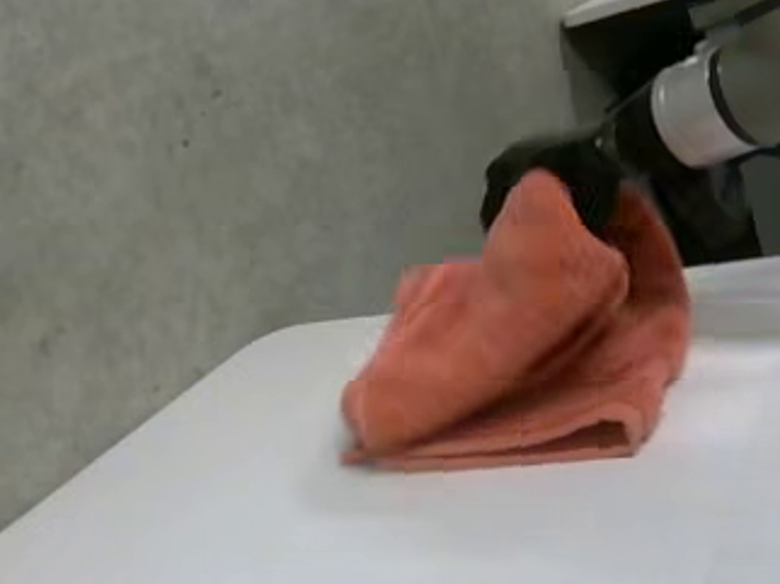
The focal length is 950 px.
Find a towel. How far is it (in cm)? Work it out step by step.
Location: (526, 355)
Opposite edges: (506, 196), (521, 462)
Span in the image = √((521 - 506)² + (462 - 196)²) = 266 px
Physical span ≈ 15.8 cm
Distance = focal length × physical span / span in the image = 950 × 15.8 / 266 = 56.4 cm
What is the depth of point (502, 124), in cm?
151.1
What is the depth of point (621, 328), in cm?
59.3
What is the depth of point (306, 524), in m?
0.556
